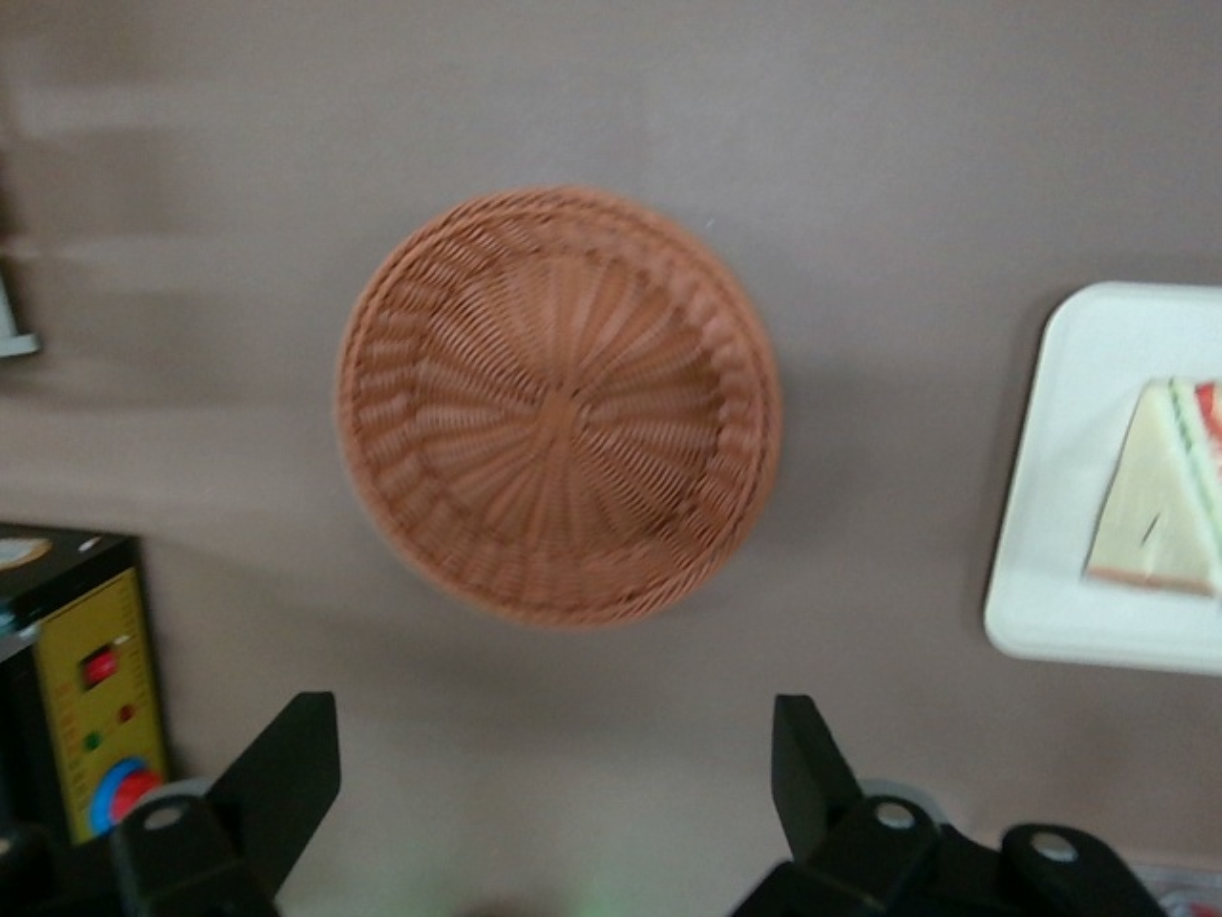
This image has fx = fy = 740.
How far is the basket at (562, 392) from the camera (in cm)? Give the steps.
Real size ≈ 28.9 cm
Edges: (338, 407), (779, 407)
Apparent size = 779 - 338 = 441 px
Depth = focal length * real size / apparent size = 740 * 28.9 / 441 = 48.5 cm
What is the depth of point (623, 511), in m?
0.54
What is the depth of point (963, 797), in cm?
59.3
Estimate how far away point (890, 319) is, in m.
0.49
